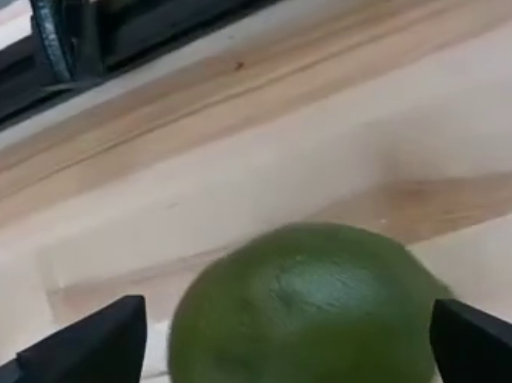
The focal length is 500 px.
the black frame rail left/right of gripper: left
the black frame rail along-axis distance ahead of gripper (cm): 8.1
